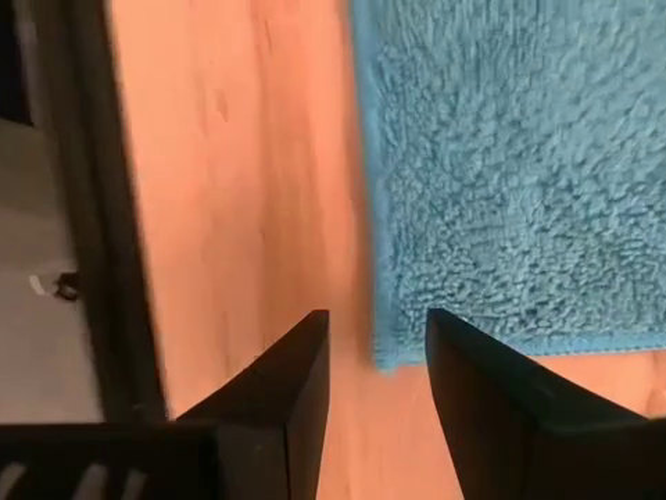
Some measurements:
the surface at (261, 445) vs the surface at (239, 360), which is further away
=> the surface at (239, 360)
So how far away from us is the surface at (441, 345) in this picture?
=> 90 millimeters
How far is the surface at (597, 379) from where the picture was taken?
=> 124 millimeters
